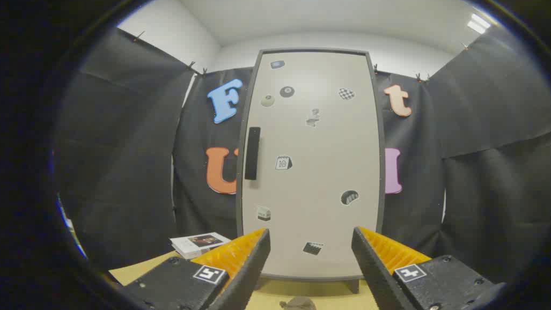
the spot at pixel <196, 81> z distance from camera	1.271 m
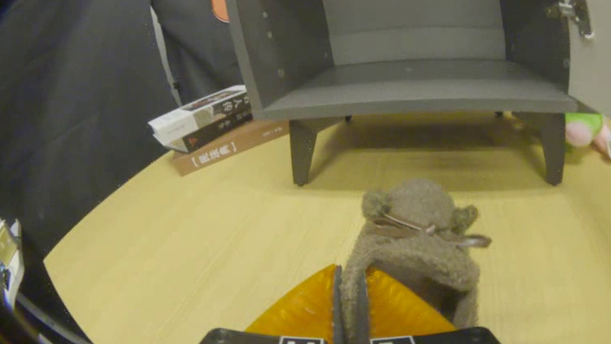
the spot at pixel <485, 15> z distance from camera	0.310 m
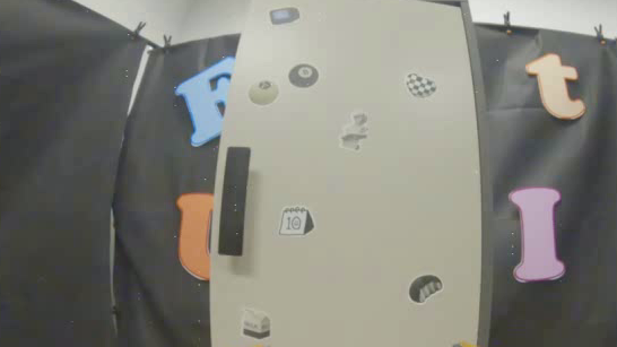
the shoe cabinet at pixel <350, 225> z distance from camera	0.502 m
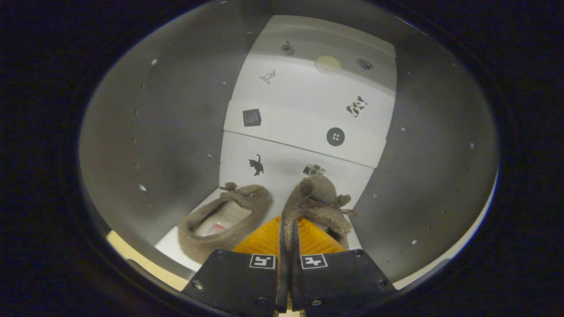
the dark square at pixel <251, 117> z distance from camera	0.263 m
